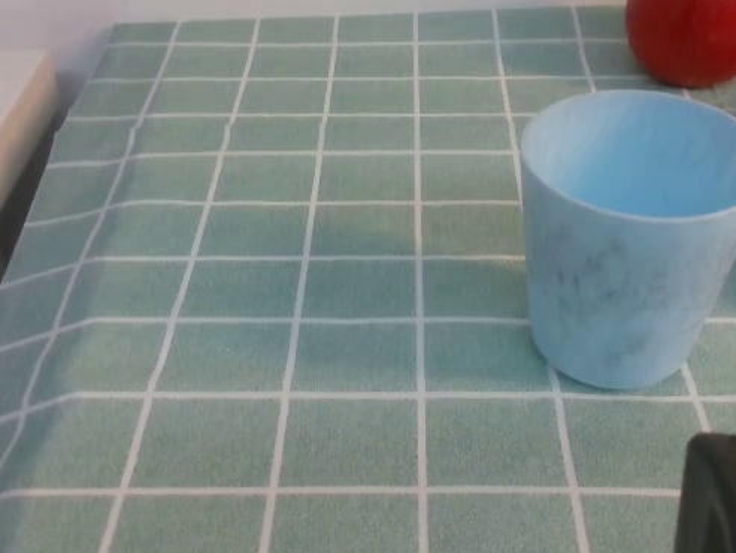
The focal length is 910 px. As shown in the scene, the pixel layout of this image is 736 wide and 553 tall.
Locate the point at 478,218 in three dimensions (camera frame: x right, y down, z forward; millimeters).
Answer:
(52, -27, 422)

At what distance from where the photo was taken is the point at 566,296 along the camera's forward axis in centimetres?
30.7

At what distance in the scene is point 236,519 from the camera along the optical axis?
0.973ft

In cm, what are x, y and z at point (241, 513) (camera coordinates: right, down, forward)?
(-4.1, 7.7, 29.8)

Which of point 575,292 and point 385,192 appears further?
point 385,192

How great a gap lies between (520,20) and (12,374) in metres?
0.383

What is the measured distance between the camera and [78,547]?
0.291 metres

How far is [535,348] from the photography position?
0.351 m

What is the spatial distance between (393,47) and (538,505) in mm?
346

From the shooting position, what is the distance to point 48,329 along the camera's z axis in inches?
14.94

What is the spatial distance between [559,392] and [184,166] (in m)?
0.233

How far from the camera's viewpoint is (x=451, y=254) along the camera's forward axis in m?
0.402

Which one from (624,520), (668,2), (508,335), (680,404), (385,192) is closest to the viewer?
(624,520)

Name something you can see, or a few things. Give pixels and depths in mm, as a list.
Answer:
- cup (644, 238): 273 mm

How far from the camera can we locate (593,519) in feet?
0.951

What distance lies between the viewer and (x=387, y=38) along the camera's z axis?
1.873 ft

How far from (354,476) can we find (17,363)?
0.482 ft

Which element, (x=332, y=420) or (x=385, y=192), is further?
(x=385, y=192)
